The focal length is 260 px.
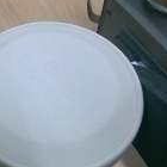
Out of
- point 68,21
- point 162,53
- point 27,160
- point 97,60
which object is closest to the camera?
point 27,160

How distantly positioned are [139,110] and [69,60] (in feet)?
0.09

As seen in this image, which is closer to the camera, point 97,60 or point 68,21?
point 97,60

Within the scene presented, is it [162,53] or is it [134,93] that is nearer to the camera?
[134,93]

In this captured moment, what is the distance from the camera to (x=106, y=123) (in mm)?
81

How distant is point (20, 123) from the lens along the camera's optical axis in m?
0.07

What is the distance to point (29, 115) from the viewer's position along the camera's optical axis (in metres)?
0.08

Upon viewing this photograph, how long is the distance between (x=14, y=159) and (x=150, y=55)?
233 millimetres

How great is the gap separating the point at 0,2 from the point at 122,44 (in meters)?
0.32

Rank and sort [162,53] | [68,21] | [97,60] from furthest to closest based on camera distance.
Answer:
1. [68,21]
2. [162,53]
3. [97,60]

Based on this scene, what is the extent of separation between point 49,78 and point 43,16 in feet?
1.46

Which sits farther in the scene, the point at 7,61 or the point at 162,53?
the point at 162,53

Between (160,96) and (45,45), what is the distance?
0.132 feet

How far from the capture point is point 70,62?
9.0 centimetres

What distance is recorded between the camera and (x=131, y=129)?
0.08 metres

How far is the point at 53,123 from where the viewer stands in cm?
7.7

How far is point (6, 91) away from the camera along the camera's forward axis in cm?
8.0

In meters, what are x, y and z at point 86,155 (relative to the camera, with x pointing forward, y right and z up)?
(0.075, 0.000, -0.020)

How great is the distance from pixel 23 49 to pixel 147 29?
0.672 ft

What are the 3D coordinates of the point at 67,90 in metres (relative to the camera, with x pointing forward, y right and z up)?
(0.084, -0.005, -0.002)

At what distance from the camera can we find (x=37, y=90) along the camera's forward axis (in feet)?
0.27

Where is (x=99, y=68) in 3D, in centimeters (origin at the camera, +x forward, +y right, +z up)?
(9.1, 0.5, 0.5)

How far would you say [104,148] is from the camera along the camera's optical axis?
0.252 ft
